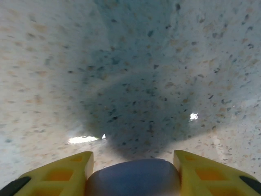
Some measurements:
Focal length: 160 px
The distance from the gripper fingertips to the lilac case at (132,178) is what?
Answer:
The lilac case at (132,178) is 0.023m away.
